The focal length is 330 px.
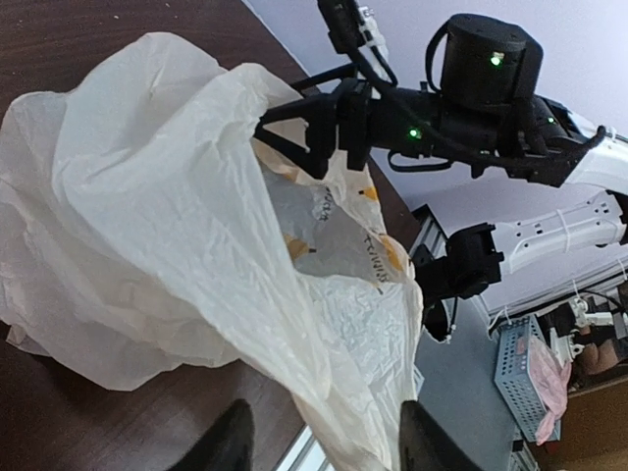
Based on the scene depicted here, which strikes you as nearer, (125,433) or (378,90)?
(125,433)

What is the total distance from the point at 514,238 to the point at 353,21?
1.098ft

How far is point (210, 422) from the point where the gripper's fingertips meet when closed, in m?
0.186

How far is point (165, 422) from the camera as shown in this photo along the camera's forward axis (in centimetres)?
20.6

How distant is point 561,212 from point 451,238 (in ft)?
0.542

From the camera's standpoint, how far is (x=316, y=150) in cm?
23.9

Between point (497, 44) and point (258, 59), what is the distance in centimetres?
43.5

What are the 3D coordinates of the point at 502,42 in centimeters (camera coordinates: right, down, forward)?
(11.6, -13.0, 16.2)

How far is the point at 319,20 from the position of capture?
57.2 centimetres

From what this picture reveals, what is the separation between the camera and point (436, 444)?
0.213 ft

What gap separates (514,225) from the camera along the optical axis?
396mm

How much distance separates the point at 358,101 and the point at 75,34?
0.360m

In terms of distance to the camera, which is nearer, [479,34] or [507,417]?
[479,34]

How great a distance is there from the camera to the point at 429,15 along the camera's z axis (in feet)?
1.563

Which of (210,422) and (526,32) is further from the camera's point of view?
(210,422)

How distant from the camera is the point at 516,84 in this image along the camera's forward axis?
7.65 inches

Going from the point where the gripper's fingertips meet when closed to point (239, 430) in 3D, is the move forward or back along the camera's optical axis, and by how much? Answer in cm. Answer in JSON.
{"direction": "back", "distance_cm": 1.9}

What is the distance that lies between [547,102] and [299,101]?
0.228 m

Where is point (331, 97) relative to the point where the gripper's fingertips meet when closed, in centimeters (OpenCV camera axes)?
(0.5, -15.7, 12.3)

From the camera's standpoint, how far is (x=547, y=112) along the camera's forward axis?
8.92 inches

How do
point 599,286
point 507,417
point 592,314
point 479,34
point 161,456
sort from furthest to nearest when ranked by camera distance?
point 592,314 > point 507,417 > point 599,286 > point 161,456 > point 479,34

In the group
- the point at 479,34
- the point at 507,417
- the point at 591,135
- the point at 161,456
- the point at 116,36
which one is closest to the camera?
the point at 479,34

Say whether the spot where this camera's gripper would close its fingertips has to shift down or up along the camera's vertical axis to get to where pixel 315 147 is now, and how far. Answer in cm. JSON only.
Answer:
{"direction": "up", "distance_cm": 12.6}

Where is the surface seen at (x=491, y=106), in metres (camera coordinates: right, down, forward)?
(0.124, -0.102, 0.207)

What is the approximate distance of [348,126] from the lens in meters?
0.234

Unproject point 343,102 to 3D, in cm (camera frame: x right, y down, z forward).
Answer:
(1.6, -10.4, 22.4)

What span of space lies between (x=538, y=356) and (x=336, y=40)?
724mm
